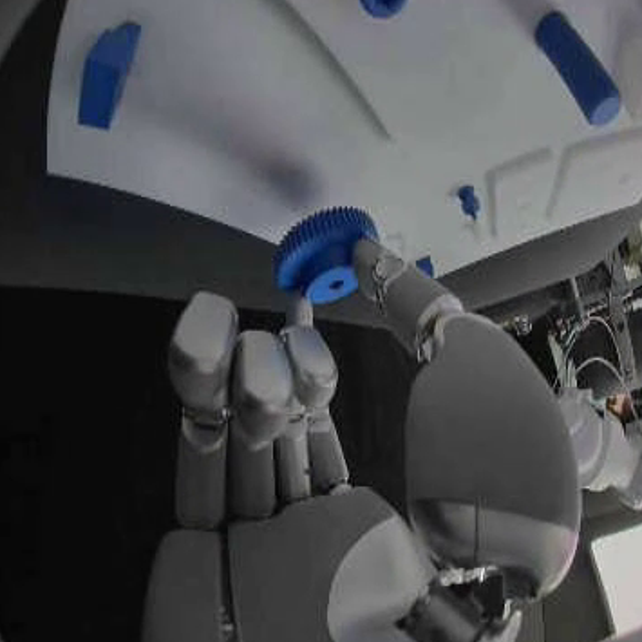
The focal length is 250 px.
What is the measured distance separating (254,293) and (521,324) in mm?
1570

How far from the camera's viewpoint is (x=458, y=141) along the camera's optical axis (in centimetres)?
11.4

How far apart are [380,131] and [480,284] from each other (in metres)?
0.399

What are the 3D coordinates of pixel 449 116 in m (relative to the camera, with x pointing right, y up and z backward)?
(0.061, 0.085, -0.097)

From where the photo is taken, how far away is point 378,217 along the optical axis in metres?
0.182

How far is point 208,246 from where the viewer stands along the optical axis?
0.185 meters

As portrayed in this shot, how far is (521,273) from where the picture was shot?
374mm

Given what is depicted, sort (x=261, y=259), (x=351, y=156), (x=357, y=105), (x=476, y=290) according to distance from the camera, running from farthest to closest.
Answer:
(x=476, y=290), (x=261, y=259), (x=351, y=156), (x=357, y=105)

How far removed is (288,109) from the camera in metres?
0.095

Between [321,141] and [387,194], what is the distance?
2.51 inches

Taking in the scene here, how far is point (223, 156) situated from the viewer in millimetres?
110

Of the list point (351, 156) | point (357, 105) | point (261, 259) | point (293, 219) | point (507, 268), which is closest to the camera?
point (357, 105)

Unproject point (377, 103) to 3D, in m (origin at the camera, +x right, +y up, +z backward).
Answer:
(0.023, 0.079, -0.093)

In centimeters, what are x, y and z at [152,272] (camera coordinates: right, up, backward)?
(-15.1, 3.7, -19.1)

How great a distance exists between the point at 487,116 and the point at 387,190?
7.5cm

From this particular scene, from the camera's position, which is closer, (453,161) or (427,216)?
(453,161)

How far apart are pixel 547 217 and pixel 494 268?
0.525ft

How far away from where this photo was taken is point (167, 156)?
10.0 centimetres

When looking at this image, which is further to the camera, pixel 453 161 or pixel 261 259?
pixel 261 259

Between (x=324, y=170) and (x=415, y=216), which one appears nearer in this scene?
(x=324, y=170)

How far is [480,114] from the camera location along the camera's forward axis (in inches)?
3.68

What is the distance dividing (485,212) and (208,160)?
0.215 m

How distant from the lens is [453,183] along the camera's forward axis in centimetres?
14.9
